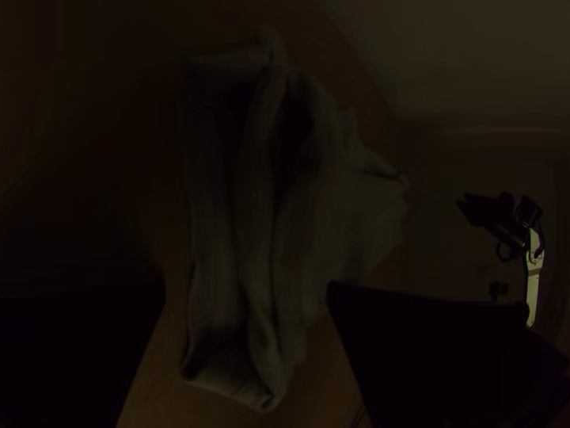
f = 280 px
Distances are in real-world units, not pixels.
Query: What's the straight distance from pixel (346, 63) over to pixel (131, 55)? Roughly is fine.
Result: about 35 centimeters
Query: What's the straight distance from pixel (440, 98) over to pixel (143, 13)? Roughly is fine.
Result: about 88 centimeters
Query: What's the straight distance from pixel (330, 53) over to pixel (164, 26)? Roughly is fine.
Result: about 26 centimeters
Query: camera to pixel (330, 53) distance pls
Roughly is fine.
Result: about 30 centimeters
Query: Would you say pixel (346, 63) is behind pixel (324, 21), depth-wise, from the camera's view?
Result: yes
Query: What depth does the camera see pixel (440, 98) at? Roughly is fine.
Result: about 71 centimeters
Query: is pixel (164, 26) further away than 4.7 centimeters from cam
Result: yes
